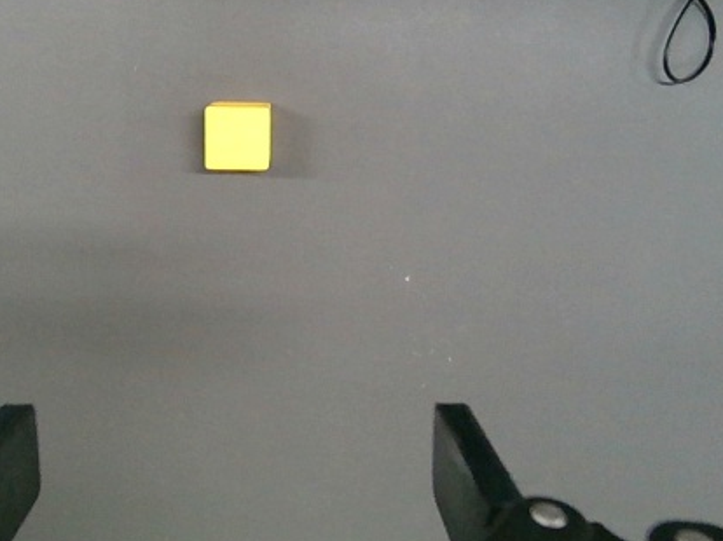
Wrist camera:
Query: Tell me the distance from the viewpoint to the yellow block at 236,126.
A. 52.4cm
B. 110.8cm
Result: A
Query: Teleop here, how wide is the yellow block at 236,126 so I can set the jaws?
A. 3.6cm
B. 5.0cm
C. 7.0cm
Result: B
